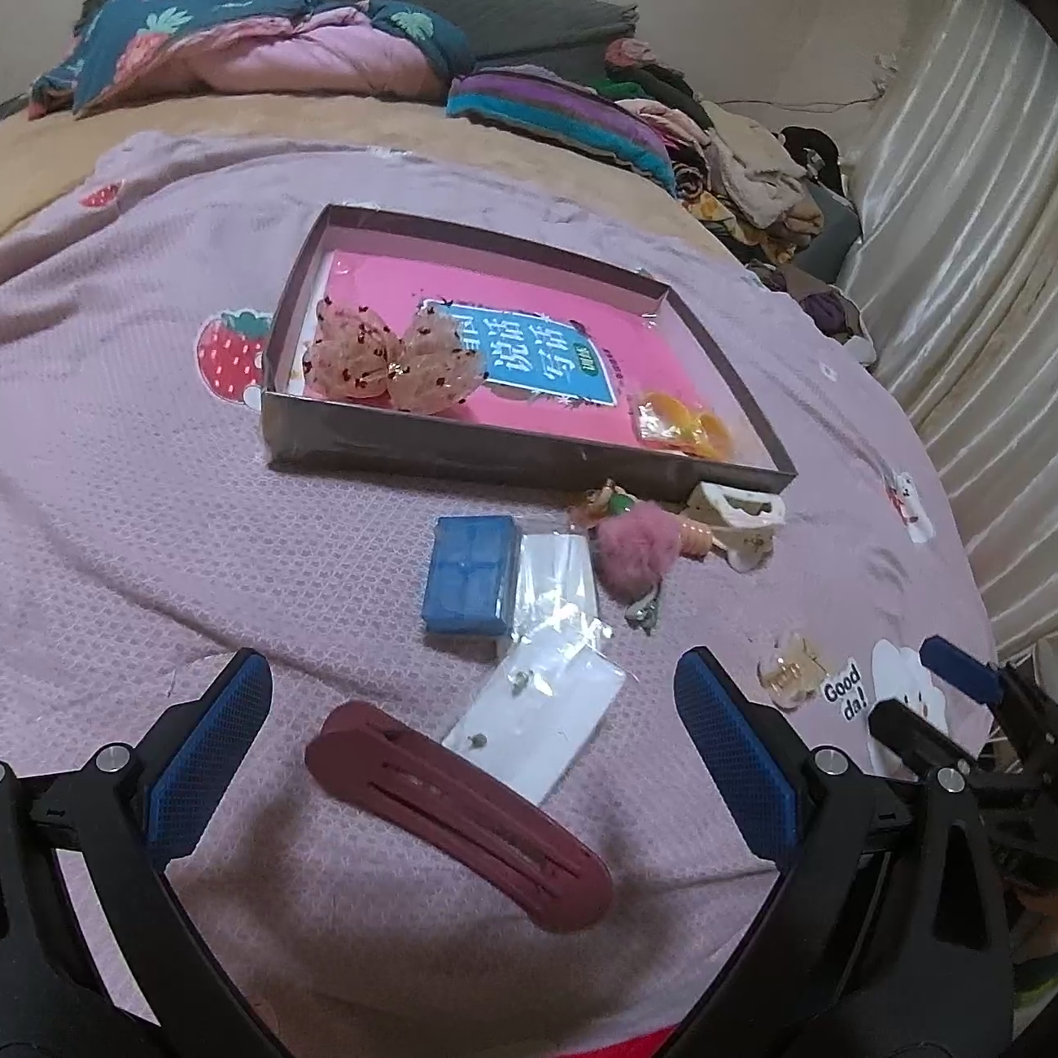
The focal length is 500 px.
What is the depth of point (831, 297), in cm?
125.4
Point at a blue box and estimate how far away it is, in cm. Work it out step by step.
Location: (477, 553)
Edge pixels: (465, 635), (476, 516)
Apparent span = √((476 - 465)² + (635 - 516)²) = 120 px
Real span ≈ 4.3 cm
Distance = focal length × real span / apparent span = 500 × 4.3 / 120 = 17.9 cm
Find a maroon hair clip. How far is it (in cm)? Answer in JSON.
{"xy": [364, 758], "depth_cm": 13.5}
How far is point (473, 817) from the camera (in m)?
0.137
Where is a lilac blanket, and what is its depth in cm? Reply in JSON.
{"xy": [56, 534], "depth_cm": 15.4}
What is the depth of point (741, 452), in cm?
31.1
